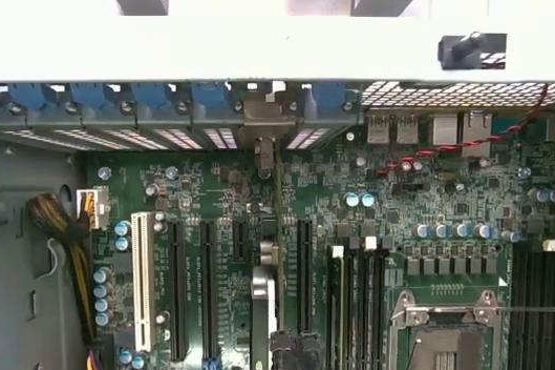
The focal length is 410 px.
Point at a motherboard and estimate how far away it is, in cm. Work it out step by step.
Position in the image: (341, 257)
Opposite edges: (93, 273), (511, 265)
Apparent size = √((511 − 93)² + (273 − 265)²) = 418 px
Actual size ≈ 27.2 cm
Distance = focal length × actual size / apparent size = 410 × 27.2 / 418 = 26.7 cm
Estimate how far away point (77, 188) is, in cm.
25.7
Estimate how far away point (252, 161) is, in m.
0.26
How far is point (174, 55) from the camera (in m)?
0.11
